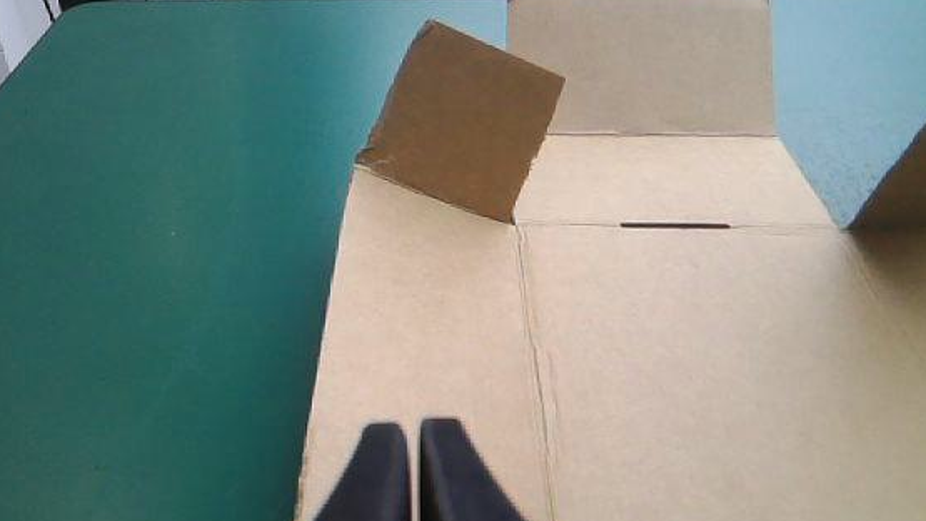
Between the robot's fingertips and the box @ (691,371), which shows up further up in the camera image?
the box @ (691,371)

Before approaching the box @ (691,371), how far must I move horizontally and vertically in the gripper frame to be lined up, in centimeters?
13 to the right / 11 down

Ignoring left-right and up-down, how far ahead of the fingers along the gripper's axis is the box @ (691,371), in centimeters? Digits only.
24

